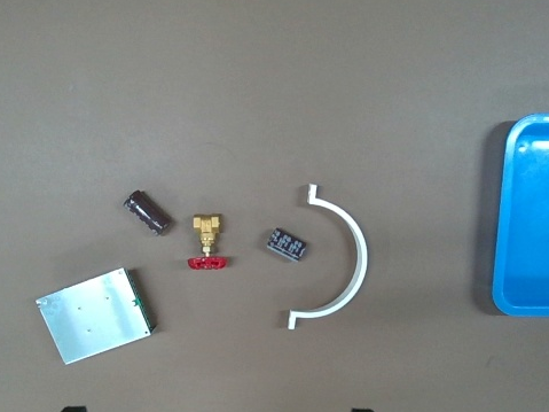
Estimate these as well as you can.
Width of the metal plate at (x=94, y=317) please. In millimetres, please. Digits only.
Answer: 132
